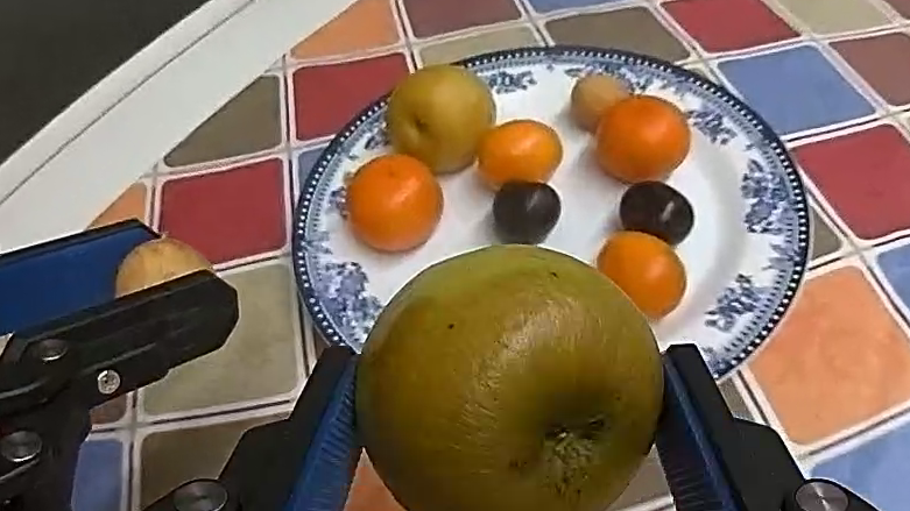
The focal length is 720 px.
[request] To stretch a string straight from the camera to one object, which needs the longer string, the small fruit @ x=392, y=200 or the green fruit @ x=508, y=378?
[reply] the small fruit
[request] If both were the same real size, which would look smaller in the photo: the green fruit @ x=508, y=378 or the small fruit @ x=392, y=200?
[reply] the small fruit
